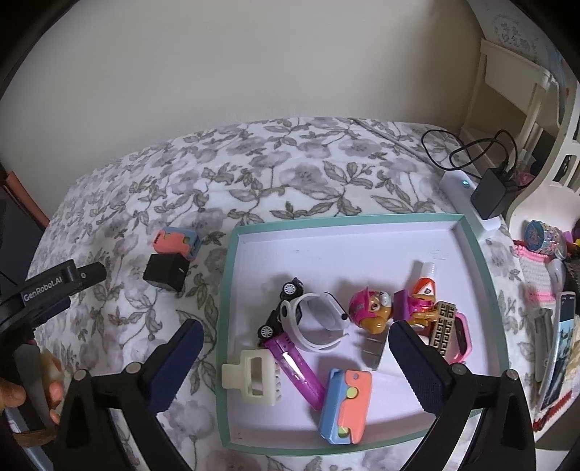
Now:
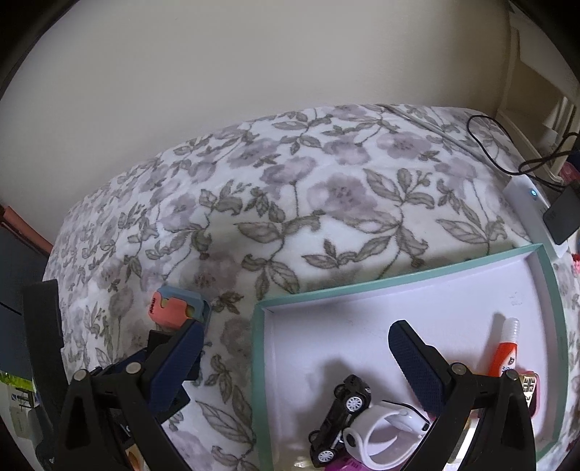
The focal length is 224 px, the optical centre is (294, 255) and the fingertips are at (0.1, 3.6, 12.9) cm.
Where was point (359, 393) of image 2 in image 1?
[294, 283]
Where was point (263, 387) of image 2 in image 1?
[229, 291]
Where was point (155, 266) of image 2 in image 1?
[161, 217]
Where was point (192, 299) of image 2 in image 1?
[189, 232]
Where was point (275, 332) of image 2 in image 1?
[244, 253]
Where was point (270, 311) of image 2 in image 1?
[243, 241]
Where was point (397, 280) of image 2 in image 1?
[329, 222]
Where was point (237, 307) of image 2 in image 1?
[220, 240]
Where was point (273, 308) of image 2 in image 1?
[245, 236]
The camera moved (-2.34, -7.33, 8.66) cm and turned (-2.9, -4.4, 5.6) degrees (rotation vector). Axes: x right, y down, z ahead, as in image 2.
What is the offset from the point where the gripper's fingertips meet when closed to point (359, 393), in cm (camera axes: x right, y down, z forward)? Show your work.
Same point in image 1: (294, 283)
Lens distortion: too large to triangulate
Estimated depth ≈ 11.8 cm
Right of the camera ≈ 4.2 cm
Down from the camera ≈ 8.7 cm
From the fingertips = (right, down, depth) - fingertips = (4.2, 8.7, 11.8) - (0.1, 3.6, 12.9) = (4.1, 5.1, -1.1) cm
Between the fingers? no
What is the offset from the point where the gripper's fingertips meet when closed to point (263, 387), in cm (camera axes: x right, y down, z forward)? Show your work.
Same point in image 1: (229, 291)
Lens distortion: too large to triangulate
Estimated depth ≈ 14.4 cm
Right of the camera ≈ -2.3 cm
Down from the camera ≈ 9.8 cm
From the fingertips = (right, down, depth) - fingertips = (-2.3, 9.8, 14.4) - (0.1, 3.6, 12.9) = (-2.4, 6.2, 1.5) cm
Between the fingers? no
